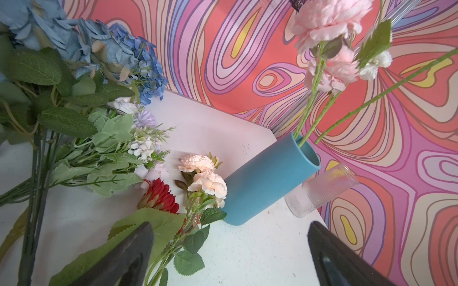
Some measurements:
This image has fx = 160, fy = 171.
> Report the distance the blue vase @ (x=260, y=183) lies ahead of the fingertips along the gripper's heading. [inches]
6.1 in more.
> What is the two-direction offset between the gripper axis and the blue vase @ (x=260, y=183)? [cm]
Go 5.3 cm right and 9.8 cm down.
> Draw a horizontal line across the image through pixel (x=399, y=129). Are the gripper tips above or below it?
The gripper tips appear below pixel (x=399, y=129) in the image.
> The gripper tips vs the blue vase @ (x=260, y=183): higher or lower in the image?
The gripper tips are lower in the image.
